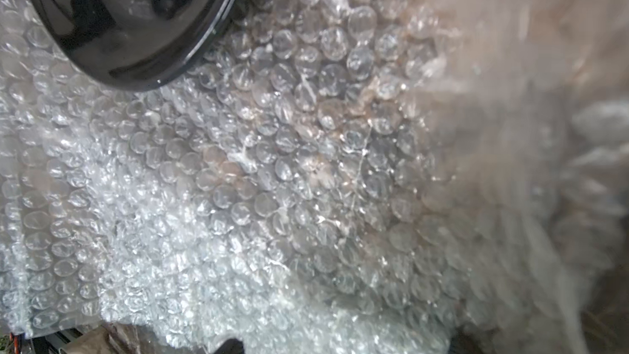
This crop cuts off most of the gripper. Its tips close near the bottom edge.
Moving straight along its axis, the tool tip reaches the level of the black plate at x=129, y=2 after 58 mm.
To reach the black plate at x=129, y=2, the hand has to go left.
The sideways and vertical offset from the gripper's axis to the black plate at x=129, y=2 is 80 mm to the left and 98 mm up.
